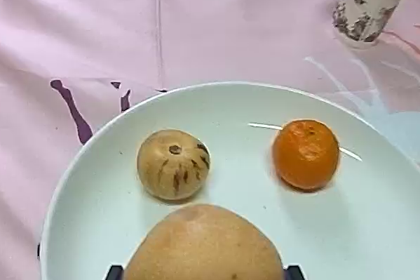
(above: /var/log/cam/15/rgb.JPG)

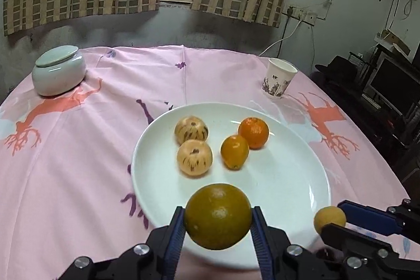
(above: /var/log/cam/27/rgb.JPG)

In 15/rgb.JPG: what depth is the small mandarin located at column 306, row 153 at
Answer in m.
Approximately 0.27 m

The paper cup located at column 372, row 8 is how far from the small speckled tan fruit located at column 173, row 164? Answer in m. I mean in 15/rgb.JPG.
Approximately 0.26 m

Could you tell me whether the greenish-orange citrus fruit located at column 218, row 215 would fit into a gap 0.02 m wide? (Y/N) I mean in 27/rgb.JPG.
N

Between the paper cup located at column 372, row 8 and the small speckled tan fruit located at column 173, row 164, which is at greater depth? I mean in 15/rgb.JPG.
The paper cup

